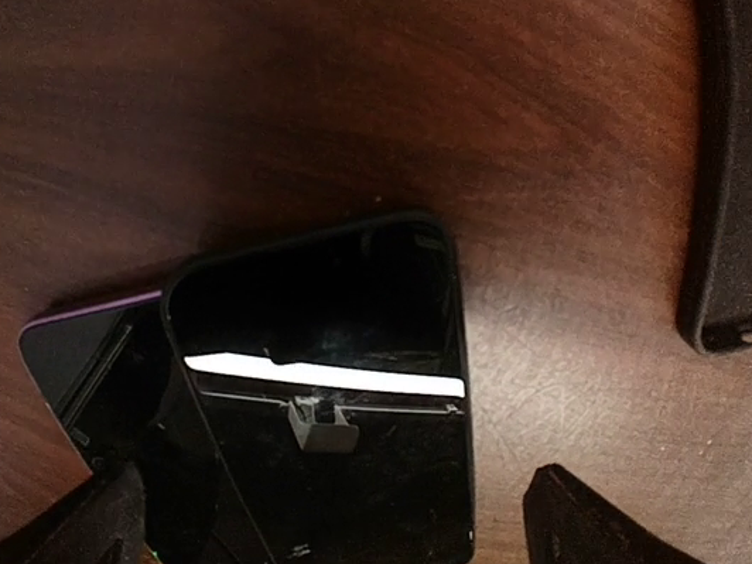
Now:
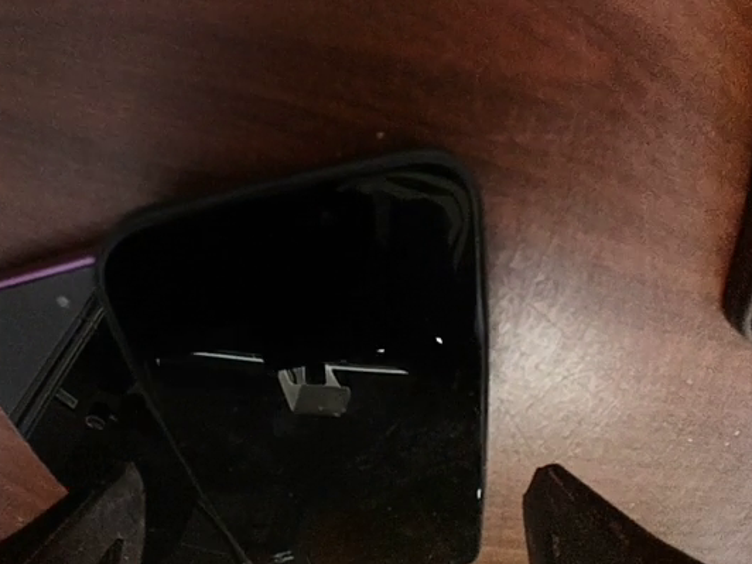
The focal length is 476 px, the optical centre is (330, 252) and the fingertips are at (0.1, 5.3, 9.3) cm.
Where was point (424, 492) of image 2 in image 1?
[422, 490]
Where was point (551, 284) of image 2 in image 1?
[519, 312]
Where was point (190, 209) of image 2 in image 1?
[236, 255]
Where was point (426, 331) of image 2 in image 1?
[418, 347]
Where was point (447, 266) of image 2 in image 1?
[432, 302]
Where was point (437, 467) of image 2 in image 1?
[432, 466]
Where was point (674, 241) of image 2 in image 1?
[625, 273]
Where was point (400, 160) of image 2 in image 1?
[393, 219]
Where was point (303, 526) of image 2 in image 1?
[320, 520]
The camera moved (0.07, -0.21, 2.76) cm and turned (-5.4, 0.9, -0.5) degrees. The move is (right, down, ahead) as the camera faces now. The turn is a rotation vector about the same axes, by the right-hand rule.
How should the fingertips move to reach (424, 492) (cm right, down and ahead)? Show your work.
Same point in image 1: (422, 490)
Lens distortion: noticeable, but triangulation still works here
Corrected for the turn = (422, 490) rotated by (5.4, -0.9, 0.5) degrees = (409, 436)
Parallax in y = 436 − 492 = -56 px
Pixels from centre = 436 − 252 = 184 px
Depth = (focal length × move down − pixels from centre × move ahead) / parallax = (476 × (-0.21) − 184 × 2.76) / (-56) = (-99.96 − 507.84) / (-56) = -607.8 / (-56) = 10.9 cm
Right of the camera ≈ 2.4 cm
Down from the camera ≈ 6.1 cm
From the fingertips = (right, down, depth) − fingertips = (2.4, 6.1, 10.9) − (0.1, 5.3, 9.3) = (2.3, 0.8, 1.6) cm
Between the fingers? maybe
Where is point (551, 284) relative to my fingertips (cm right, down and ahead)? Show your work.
Same point in image 1: (519, 312)
Lens distortion: too large to triangulate
Estimated depth ≈ 9.9 cm
Right of the camera ≈ 5.0 cm
Down from the camera ≈ 0.7 cm
From the fingertips = (right, down, depth) − fingertips = (5.0, 0.7, 9.9) − (0.1, 5.3, 9.3) = (4.9, -4.6, 0.6) cm
Between the fingers? no
